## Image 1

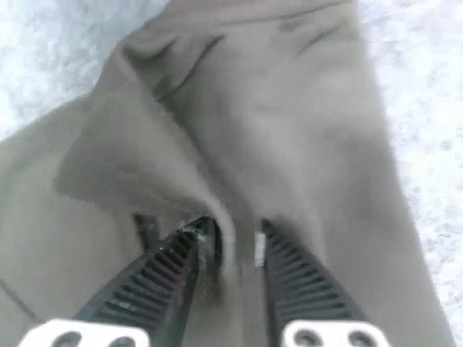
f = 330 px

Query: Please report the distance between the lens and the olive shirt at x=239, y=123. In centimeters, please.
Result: 13.9 cm
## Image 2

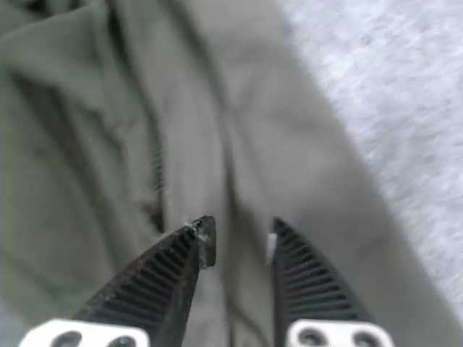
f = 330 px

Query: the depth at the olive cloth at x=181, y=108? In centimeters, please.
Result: 14.8 cm
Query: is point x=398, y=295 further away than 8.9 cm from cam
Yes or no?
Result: yes
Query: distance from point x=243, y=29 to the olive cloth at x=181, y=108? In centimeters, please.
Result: 4.5 cm
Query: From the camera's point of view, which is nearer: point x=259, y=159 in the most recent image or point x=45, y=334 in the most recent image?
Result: point x=45, y=334 in the most recent image
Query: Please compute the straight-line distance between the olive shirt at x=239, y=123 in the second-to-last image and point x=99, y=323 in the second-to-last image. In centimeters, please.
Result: 9.1 cm
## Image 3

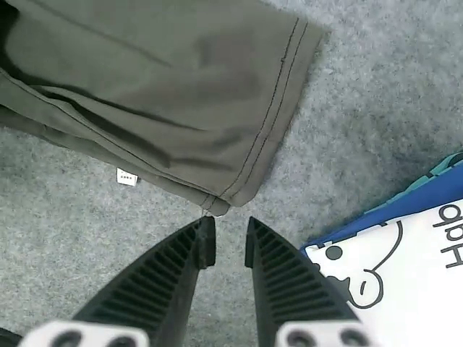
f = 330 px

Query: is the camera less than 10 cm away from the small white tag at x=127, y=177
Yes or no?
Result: no
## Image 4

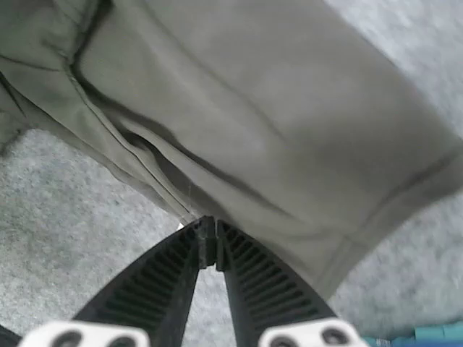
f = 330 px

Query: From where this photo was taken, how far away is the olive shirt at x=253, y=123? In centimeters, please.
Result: 18.8 cm
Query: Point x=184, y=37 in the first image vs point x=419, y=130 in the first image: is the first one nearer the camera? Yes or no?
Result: yes
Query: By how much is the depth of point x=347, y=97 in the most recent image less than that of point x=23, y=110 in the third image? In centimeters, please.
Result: 5.2 cm
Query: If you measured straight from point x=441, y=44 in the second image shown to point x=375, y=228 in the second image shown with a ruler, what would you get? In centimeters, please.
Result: 9.7 cm
